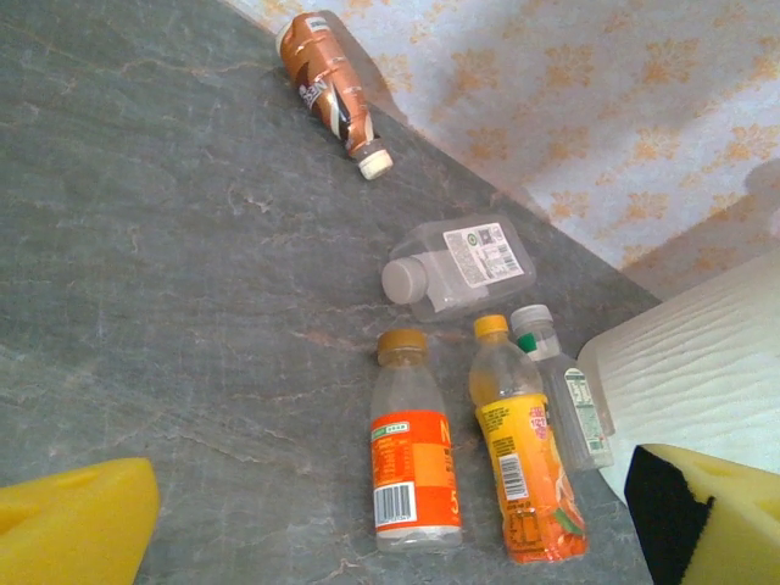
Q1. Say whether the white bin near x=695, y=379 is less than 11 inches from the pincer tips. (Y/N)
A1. N

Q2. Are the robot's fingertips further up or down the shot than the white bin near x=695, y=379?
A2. down

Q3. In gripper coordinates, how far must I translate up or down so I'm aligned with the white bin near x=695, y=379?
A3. 7.0 inches down

